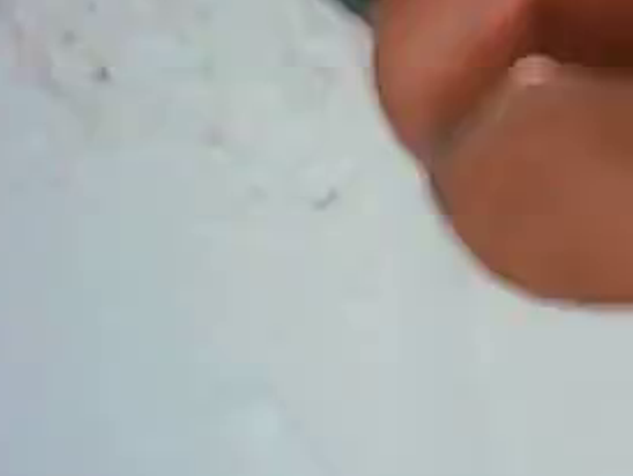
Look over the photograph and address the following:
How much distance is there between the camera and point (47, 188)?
0.272 m

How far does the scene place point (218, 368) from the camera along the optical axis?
0.899 feet

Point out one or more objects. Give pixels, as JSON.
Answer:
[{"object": "bolt", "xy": [615, 82]}]

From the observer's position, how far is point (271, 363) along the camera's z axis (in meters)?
0.274

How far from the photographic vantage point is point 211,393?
27.3 centimetres
